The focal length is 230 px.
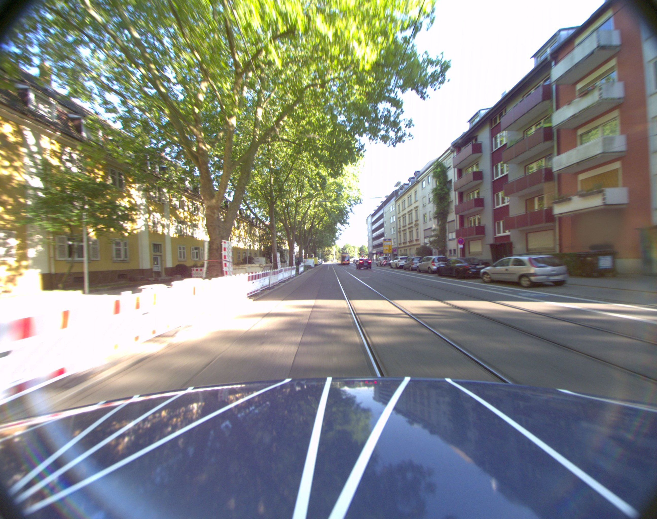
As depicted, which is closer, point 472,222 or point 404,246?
point 472,222

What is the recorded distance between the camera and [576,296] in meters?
8.65

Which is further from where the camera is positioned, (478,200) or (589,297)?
(478,200)

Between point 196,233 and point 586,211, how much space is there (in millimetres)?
35384

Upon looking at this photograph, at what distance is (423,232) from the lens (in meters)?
38.3

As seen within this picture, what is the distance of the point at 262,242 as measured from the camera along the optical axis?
5862cm

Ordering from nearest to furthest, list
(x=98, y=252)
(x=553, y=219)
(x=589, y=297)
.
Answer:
(x=589, y=297) → (x=553, y=219) → (x=98, y=252)

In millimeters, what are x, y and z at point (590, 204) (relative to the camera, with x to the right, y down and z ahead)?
(14216, -3121, 12578)

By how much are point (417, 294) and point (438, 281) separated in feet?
21.3

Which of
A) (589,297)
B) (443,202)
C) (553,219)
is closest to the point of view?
(589,297)

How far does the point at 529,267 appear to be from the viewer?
1000cm

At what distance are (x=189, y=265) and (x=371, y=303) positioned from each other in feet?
87.6

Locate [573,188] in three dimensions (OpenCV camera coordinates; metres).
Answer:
(15.38, -4.66, 14.56)

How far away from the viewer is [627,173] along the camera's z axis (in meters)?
11.9

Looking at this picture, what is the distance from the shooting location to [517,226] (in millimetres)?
18171

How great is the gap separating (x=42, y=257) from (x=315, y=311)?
58.1 ft

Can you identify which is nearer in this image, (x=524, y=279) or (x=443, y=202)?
(x=524, y=279)

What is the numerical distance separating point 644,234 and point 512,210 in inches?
377

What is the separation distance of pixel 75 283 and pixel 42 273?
2.03 meters

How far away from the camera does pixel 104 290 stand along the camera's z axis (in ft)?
45.6

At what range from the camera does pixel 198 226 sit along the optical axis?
30049 millimetres

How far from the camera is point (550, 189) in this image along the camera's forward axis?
15743mm

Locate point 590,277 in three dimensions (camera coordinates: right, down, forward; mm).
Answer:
(13011, 777, 11497)
